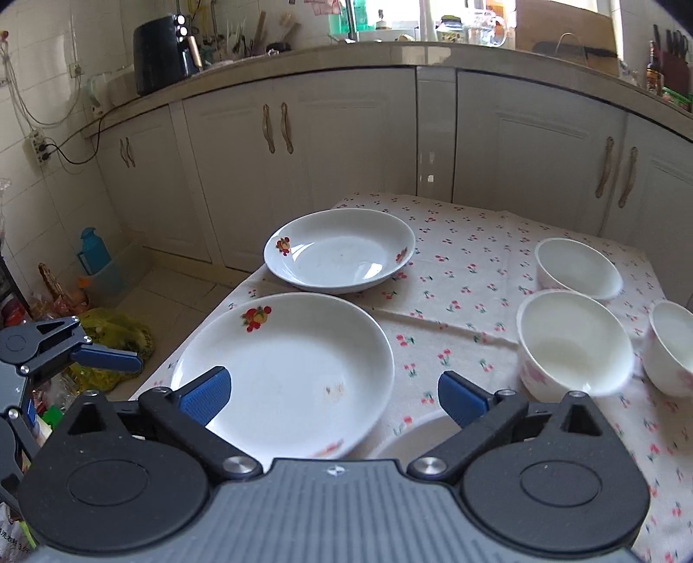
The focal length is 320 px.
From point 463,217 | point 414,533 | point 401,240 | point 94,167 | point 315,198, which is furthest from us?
point 94,167

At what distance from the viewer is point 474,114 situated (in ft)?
1.815

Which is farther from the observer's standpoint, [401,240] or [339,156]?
[339,156]

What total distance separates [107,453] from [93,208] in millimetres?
1810

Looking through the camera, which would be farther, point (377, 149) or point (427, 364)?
point (377, 149)

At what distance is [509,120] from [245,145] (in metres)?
0.714

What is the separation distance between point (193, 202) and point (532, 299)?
3.867 feet

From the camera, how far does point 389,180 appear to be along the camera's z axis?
0.748 meters

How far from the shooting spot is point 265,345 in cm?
30.4

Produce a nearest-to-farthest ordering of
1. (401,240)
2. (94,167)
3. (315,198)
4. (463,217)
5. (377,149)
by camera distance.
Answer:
(401,240) < (463,217) < (377,149) < (315,198) < (94,167)

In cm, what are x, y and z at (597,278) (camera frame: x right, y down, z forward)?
(30.3, -2.1, 28.1)

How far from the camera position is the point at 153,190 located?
3.854 ft

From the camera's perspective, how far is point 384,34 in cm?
87.8

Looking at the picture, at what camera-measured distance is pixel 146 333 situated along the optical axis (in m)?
1.057

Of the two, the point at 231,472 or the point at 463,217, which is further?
the point at 463,217

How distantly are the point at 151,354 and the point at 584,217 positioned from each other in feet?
4.605

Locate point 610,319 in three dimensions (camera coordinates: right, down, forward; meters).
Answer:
(0.241, 0.020, 0.206)

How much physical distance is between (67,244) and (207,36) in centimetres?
122.5

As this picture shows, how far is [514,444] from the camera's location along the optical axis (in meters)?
0.061

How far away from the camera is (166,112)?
884 millimetres

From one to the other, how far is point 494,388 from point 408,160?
0.600 meters

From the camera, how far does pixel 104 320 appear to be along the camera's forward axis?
0.929 metres

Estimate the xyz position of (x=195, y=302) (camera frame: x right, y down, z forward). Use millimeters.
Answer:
(-591, 27, 1276)
